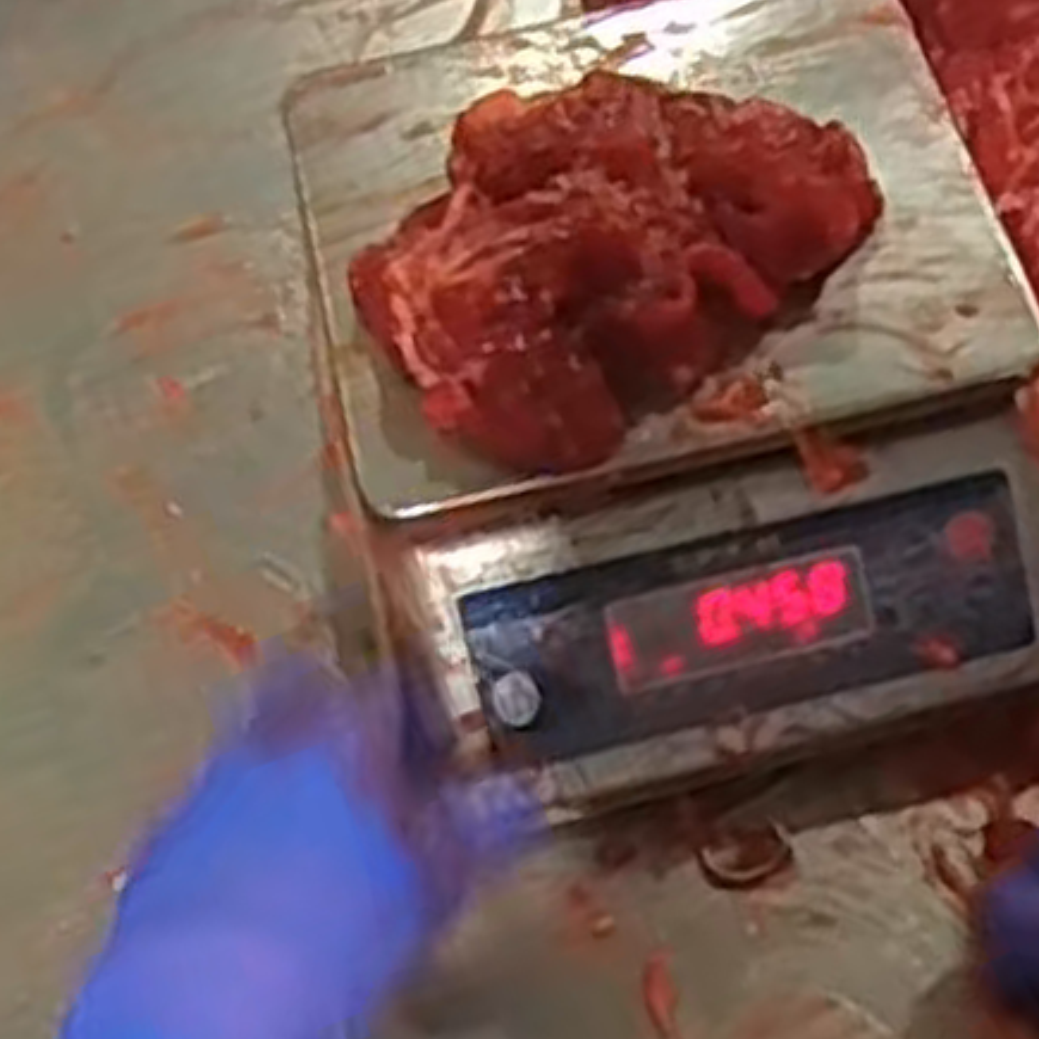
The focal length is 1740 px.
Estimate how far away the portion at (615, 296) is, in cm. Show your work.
Opposite edges: (436, 435), (845, 127)
Real size ~ 16.2 cm
Apparent size = sqrt((845 - 436)**2 + (435 - 127)**2) = 512 px
Depth = focal length * real size / apparent size = 1740 * 16.2 / 512 = 55.1 cm
